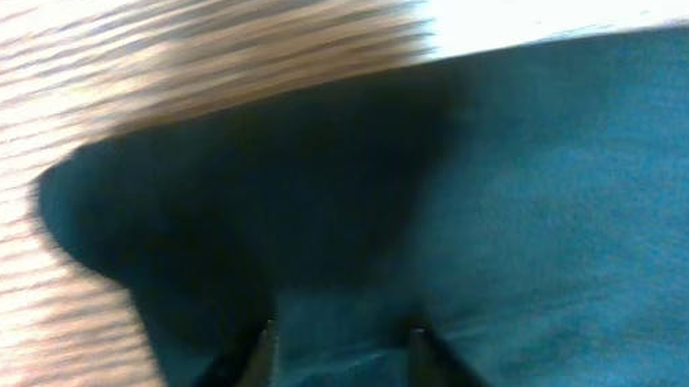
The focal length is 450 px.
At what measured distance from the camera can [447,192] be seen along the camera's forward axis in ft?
0.318

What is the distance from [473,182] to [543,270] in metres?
0.027

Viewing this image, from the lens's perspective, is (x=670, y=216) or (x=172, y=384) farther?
(x=172, y=384)

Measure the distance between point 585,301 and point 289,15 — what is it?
9.2 centimetres

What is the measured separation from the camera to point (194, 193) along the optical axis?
9.9 cm

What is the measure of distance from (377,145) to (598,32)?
5.0cm

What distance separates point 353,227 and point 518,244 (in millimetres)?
37

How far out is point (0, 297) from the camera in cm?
11.4

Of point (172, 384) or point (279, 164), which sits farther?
point (172, 384)

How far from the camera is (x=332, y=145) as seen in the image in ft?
0.312

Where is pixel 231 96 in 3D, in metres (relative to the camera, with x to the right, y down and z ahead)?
(-0.024, -0.021, 0.095)

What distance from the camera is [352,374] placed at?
0.110 meters

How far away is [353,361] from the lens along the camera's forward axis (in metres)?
0.110

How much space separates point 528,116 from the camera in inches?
3.62

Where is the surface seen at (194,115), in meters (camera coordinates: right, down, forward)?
(-0.033, -0.017, 0.097)

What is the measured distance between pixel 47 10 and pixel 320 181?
0.067m

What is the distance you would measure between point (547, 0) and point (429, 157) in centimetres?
3.8

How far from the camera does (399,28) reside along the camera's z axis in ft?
0.293

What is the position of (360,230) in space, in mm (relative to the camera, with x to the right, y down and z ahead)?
(4, 8, 101)

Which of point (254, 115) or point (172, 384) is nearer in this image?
point (254, 115)

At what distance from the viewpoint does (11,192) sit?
4.12 inches
